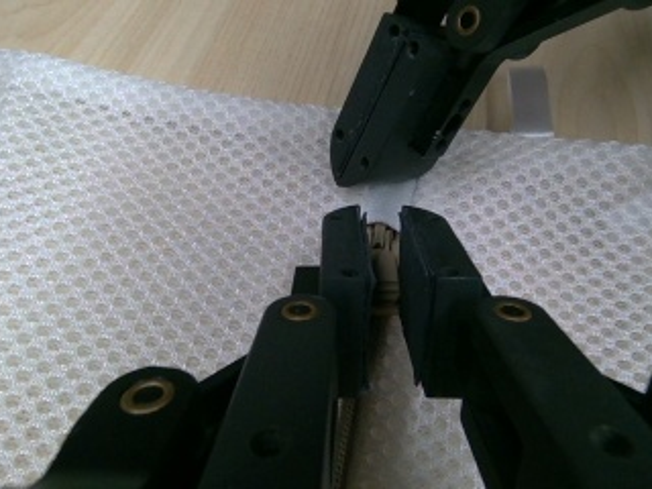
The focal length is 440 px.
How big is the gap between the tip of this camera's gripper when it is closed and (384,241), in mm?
9

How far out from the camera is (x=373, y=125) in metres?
0.099

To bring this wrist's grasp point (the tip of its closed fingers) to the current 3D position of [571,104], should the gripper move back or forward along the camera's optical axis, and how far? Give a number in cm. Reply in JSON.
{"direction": "forward", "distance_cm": 2.8}

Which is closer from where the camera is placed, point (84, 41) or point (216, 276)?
point (216, 276)

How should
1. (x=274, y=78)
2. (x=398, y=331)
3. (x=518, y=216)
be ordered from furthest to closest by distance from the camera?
1. (x=274, y=78)
2. (x=518, y=216)
3. (x=398, y=331)

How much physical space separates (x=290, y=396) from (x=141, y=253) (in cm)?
7.8

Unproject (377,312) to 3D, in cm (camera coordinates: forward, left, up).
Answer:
(9.4, -1.1, -1.5)

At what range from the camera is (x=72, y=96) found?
13.2 cm

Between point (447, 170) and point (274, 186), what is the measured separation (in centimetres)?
4.8

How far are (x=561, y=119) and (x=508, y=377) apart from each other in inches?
4.43

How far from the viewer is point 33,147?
0.125 meters

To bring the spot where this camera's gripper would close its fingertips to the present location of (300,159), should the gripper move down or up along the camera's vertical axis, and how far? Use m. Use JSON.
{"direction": "up", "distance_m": 0.026}

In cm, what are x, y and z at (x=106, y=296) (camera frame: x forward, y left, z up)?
(10.9, 5.2, -1.2)

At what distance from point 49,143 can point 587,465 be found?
0.141m

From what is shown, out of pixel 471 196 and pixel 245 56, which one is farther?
pixel 245 56

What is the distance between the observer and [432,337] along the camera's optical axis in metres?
0.071

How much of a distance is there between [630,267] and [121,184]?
5.39 inches

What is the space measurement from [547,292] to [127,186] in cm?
11.4

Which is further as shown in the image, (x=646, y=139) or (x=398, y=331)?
(x=646, y=139)

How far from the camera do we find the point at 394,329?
9.7 centimetres

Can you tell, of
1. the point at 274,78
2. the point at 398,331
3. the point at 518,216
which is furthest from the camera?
the point at 274,78

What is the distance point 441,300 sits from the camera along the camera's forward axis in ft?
0.225

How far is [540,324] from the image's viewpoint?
2.39 inches

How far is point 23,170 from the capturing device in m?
0.122

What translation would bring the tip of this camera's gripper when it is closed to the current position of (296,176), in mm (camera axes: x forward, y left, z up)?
(12, 24, 21)

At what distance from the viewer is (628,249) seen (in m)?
0.111

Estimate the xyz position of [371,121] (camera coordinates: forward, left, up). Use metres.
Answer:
(0.099, -0.010, 0.028)
